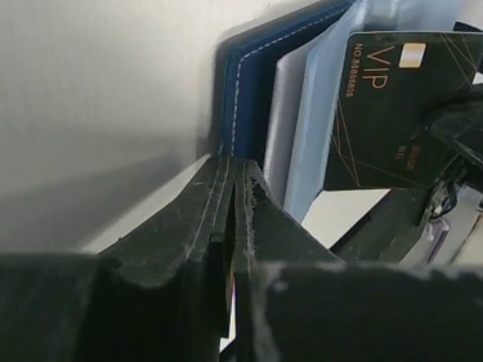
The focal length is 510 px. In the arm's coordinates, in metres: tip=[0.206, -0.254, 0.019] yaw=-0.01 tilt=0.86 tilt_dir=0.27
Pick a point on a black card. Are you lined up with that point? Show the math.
Black card: pixel (399, 75)
Spot straight below the gripper: (210, 146)
Error right in the picture: about 0.080 m
Error up in the picture: about -0.006 m (measured parallel to the ground, though from here the point appears above the landing spot)
Picture right, in the arm's axes = (cos(yaw), sin(yaw)) = (cos(-0.01), sin(-0.01)) = (1.000, -0.010)
Picture up, in the arm's axes = (-sin(yaw), cos(yaw)) = (0.010, 1.000)
Move = error right * picture right + error up * picture up = 0.080 * (1.000, -0.010) + (-0.006) * (0.010, 1.000) = (0.080, -0.007) m
Goal = tip + move = (0.206, -0.254) + (0.080, -0.007) = (0.286, -0.261) m
Distance to move = sqrt(0.080^2 + (-0.007)^2) = 0.080 m
Lined up (within 0.02 m)? 0.080 >= 0.02, so no
